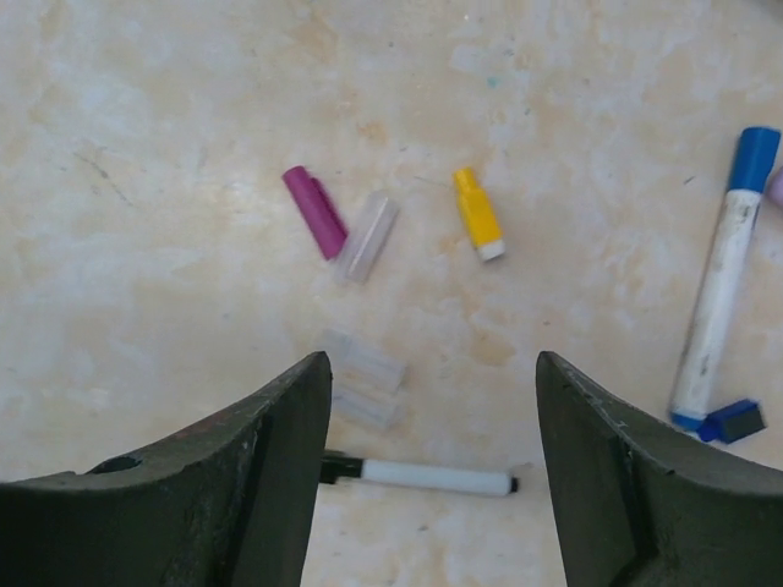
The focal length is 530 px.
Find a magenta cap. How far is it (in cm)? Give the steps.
Location: (311, 198)
Endpoints: (294, 167), (339, 251)
Size in pixels = √((339 − 294)² + (251 − 167)²) = 95 px
True size ≈ 4.1 cm
Depth = focal length × true size ÷ size in pixels = 530 × 4.1 ÷ 95 = 22.9 cm
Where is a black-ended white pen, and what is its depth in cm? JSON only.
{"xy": [340, 465], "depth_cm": 23.2}
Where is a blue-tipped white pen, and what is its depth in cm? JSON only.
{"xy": [757, 143], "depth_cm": 24.2}
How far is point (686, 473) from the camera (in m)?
0.072
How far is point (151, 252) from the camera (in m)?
0.231
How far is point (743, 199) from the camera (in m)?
0.242
